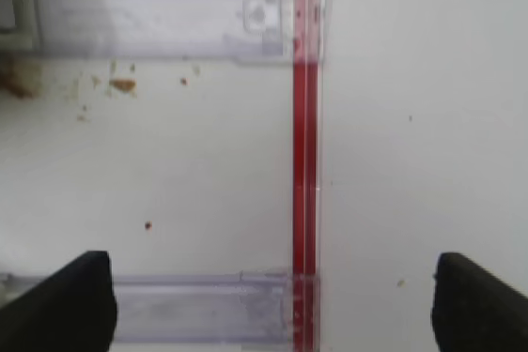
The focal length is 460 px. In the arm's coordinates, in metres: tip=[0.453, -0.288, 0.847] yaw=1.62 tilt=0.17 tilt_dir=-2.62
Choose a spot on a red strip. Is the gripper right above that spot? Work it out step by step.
Red strip: pixel (305, 137)
Where the gripper would land: (288, 193)
Error right in the image ≈ 0.007 m
Error up in the image ≈ 0.025 m
Image right, in the arm's axes = (cos(yaw), sin(yaw)) = (cos(1.62), sin(1.62)) = (-0.049, 0.999)
Image up, in the arm's axes = (-sin(yaw), cos(yaw)) = (-0.999, -0.049)
Move = error right × image right + error up × image up = 0.007 × (-0.049, 0.999) + 0.025 × (-0.999, -0.049) = (-0.025, 0.006) m
Target = tip + move = (0.453, -0.288) + (-0.025, 0.006) = (0.428, -0.282) m
Distance to move = √((-0.025)² + 0.006²) = 0.026 m
Lined up (within 0.02 m)? 0.026 ≥ 0.02, so no
